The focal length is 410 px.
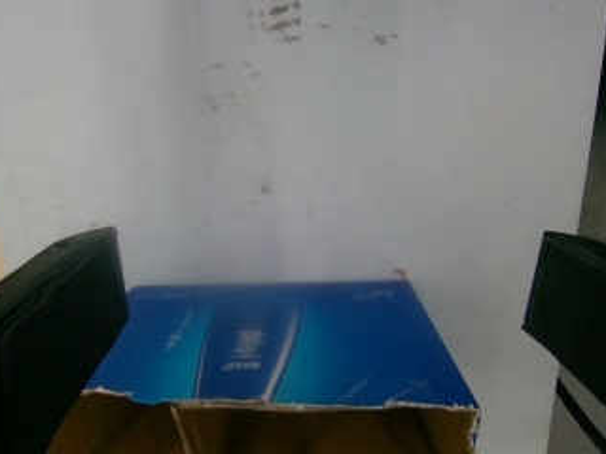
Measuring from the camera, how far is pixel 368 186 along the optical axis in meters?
0.34

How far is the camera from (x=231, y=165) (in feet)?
1.10

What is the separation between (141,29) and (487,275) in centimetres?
34.6

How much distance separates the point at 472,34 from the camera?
1.015 ft

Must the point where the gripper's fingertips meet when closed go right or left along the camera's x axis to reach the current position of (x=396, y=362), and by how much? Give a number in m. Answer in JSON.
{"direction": "right", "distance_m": 0.049}

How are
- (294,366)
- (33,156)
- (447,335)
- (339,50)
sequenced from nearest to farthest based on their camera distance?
(294,366) < (339,50) < (33,156) < (447,335)

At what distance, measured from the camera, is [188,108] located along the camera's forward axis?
0.32 m

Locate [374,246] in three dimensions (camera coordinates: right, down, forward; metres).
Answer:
(0.060, 0.017, 0.353)

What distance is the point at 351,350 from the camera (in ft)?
0.82

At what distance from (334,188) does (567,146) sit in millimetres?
185

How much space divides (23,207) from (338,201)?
0.889 ft

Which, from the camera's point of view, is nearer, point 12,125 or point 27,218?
point 12,125

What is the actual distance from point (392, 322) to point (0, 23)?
370 mm

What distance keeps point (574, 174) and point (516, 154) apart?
2.03 inches

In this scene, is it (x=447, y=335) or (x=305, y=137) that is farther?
(x=447, y=335)

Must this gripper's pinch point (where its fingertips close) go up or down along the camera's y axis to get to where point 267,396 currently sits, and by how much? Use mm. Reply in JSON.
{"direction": "down", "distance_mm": 79}

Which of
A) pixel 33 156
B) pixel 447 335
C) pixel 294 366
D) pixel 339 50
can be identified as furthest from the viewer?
pixel 447 335

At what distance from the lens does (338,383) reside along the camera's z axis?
0.22 metres

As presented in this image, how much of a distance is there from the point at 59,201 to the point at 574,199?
0.43 metres

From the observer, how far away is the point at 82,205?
0.34 meters

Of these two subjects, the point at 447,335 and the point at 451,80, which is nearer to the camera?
the point at 451,80

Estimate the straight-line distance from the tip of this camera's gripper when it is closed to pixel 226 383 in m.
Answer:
0.14

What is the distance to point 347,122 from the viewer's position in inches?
12.82

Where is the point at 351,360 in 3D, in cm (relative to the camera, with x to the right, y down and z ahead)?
(2.8, 7.8, 24.0)

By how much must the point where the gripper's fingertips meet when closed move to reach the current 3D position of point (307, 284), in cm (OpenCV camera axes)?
(-0.1, 4.2, 24.3)

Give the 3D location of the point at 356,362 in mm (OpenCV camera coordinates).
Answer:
(31, 78, 239)

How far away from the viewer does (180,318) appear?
0.974 feet
